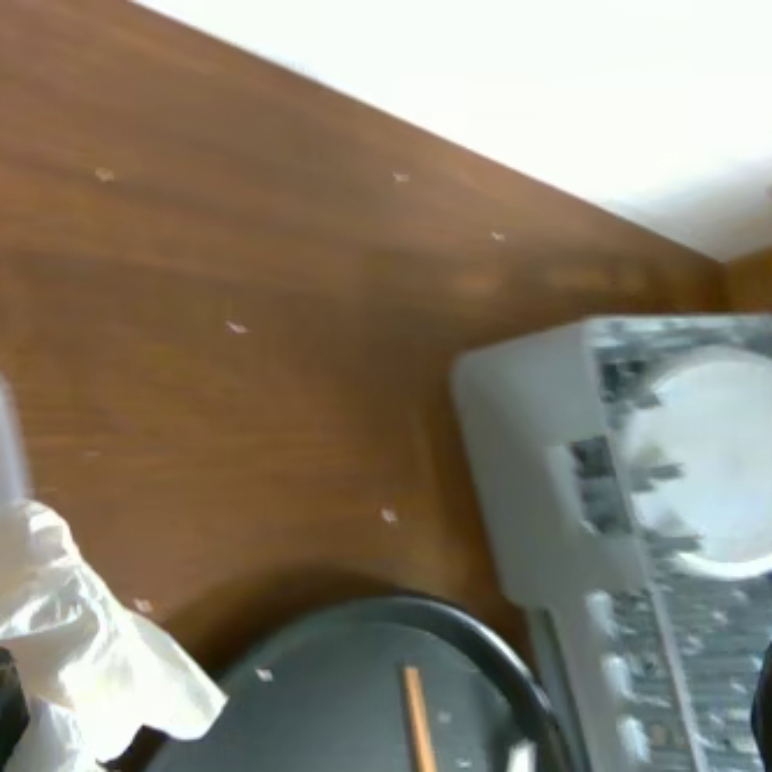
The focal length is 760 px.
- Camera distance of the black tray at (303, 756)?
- Roughly 356 mm from the viewpoint.
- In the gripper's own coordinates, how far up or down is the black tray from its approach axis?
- Just 228 mm down.
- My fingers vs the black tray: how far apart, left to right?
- 43 mm left, more or less.
